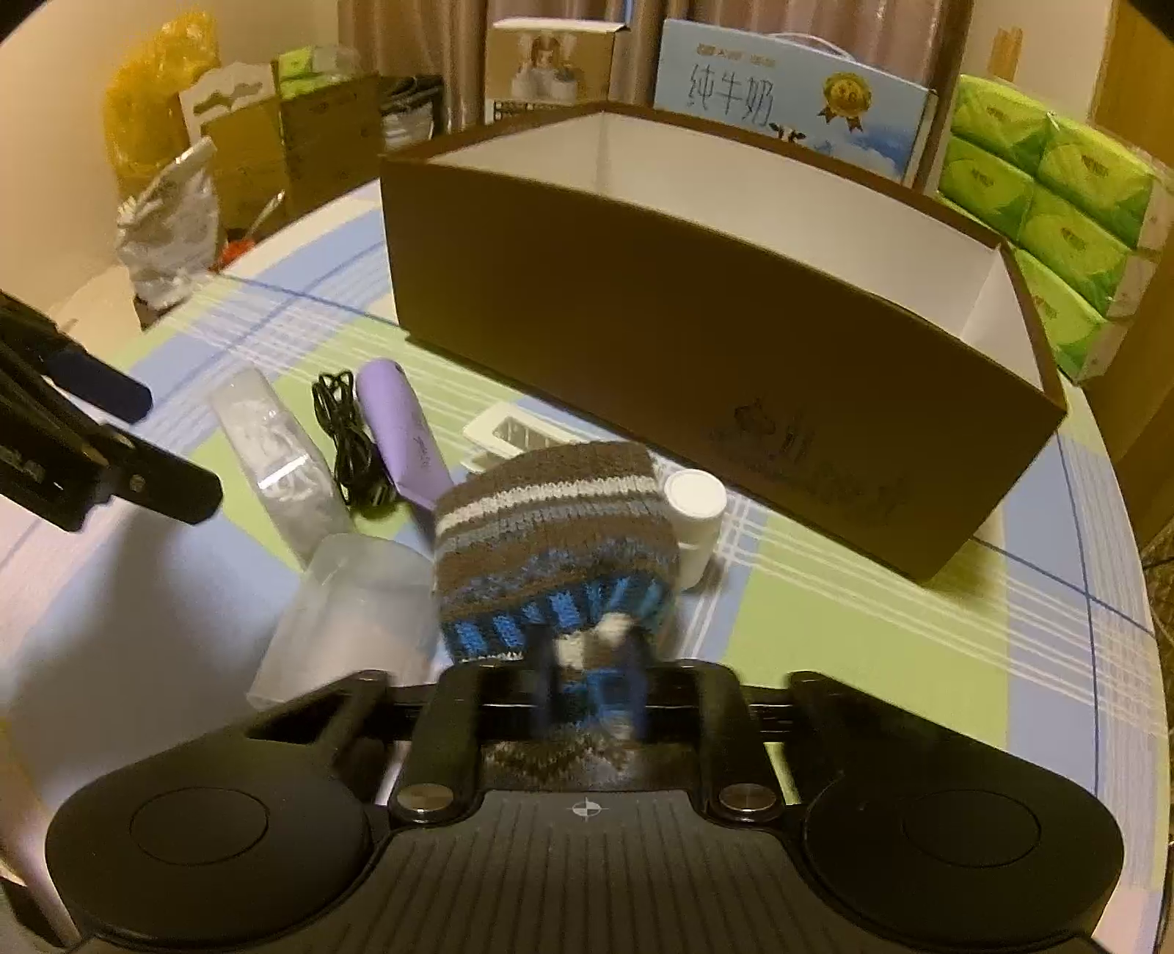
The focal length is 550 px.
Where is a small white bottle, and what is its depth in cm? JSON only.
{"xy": [694, 514], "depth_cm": 19.2}
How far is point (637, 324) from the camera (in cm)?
22.8
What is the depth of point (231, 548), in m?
0.217
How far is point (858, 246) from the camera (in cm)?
34.7
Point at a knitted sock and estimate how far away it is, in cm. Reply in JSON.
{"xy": [555, 544], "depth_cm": 17.3}
